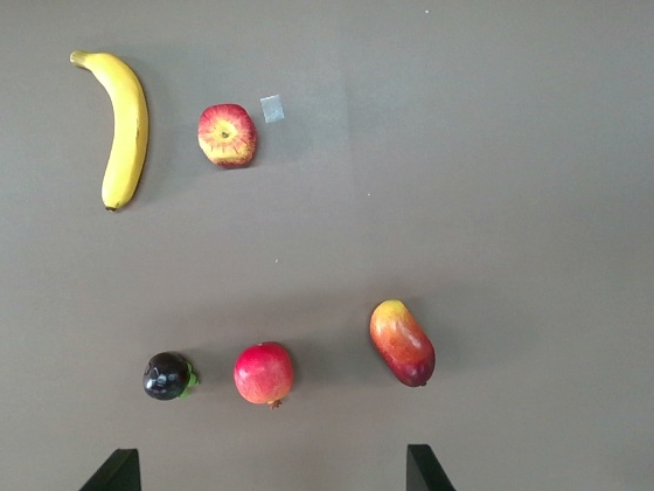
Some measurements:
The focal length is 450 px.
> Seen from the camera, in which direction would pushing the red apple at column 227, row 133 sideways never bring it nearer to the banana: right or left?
Right
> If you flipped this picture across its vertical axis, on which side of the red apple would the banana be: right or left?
Right
